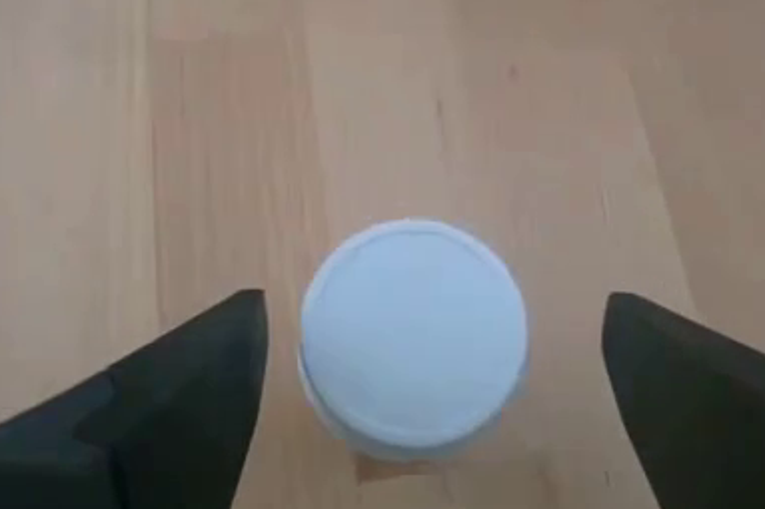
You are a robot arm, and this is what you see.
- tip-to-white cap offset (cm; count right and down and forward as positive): [+0, -1, -1]
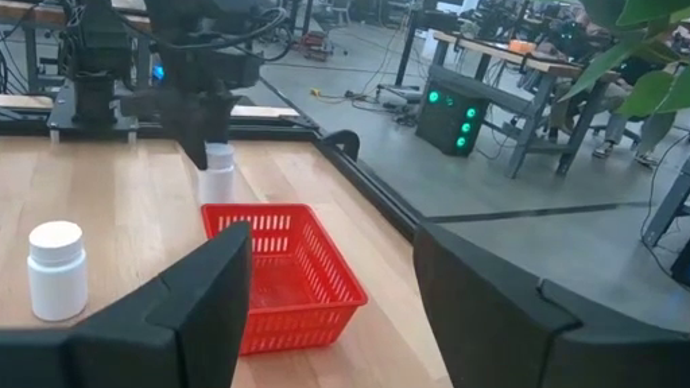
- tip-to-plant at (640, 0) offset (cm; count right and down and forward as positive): [+10, -6, +6]
